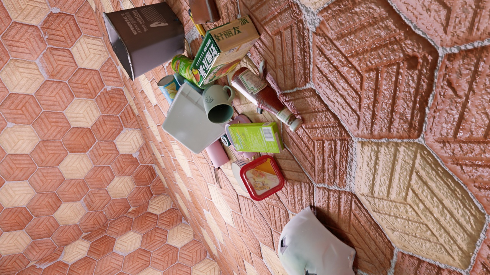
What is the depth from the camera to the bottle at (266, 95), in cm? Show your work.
Edges: (235, 70), (298, 128)
Physical span across the line of sight ~ 20.7 cm
Apparent span = sqrt((298 - 235)**2 + (128 - 70)**2) = 86 px
Focal length ~ 350 px
Depth = focal length * physical span / apparent span = 350 * 20.7 / 86 = 84.2 cm
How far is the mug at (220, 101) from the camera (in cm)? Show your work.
Edges: (218, 84), (218, 123)
Physical span across the line of sight ~ 12.2 cm
Apparent span = 123 - 84 = 39 px
Depth = focal length * physical span / apparent span = 350 * 12.2 / 39 = 109.5 cm
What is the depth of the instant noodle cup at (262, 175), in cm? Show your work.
Edges: (253, 160), (271, 195)
Physical span across the line of sight ~ 12.0 cm
Apparent span = sqrt((271 - 253)**2 + (195 - 160)**2) = 39 px
Depth = focal length * physical span / apparent span = 350 * 12.0 / 39 = 107.7 cm
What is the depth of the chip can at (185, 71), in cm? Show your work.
Edges: (172, 59), (213, 84)
Physical span across the line of sight ~ 16.6 cm
Apparent span = sqrt((213 - 172)**2 + (84 - 59)**2) = 48 px
Depth = focal length * physical span / apparent span = 350 * 16.6 / 48 = 121.0 cm
